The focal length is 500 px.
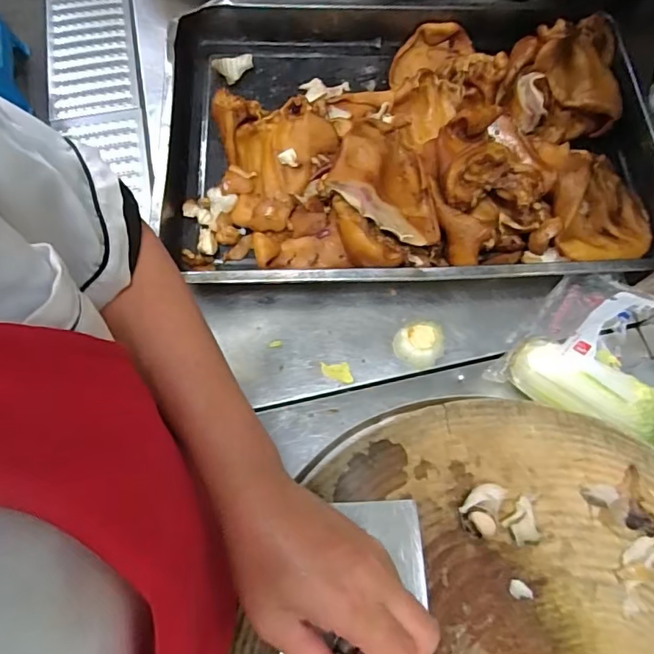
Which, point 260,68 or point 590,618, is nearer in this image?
point 590,618

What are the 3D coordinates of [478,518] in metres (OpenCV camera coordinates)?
(0.116, 0.145, 0.398)

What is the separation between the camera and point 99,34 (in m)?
1.83

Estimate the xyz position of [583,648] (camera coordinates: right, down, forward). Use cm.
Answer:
(19.3, 24.0, 39.9)

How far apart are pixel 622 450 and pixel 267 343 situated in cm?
34.3

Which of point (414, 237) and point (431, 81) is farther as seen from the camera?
point (431, 81)

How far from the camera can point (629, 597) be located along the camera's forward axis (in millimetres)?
409

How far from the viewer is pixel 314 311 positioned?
0.56 m

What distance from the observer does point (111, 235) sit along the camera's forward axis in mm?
291

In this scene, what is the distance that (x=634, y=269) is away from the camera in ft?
1.75

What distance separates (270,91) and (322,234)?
0.817 feet

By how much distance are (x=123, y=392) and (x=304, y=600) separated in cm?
14.0

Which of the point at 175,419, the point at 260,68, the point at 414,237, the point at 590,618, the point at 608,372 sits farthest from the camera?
the point at 260,68

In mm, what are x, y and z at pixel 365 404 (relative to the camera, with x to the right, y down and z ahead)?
(40, 79, 529)

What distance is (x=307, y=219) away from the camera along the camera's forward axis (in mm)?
553

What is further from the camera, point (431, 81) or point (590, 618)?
point (431, 81)

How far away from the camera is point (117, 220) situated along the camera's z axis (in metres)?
0.30

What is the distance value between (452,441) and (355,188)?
262 mm

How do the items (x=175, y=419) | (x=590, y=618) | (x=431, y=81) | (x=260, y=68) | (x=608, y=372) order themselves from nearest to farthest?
(x=175, y=419)
(x=590, y=618)
(x=608, y=372)
(x=431, y=81)
(x=260, y=68)

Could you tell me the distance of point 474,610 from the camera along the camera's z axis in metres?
0.40

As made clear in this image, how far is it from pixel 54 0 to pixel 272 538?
98.93 inches

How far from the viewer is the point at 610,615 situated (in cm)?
40.7

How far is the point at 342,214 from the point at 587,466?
324 millimetres
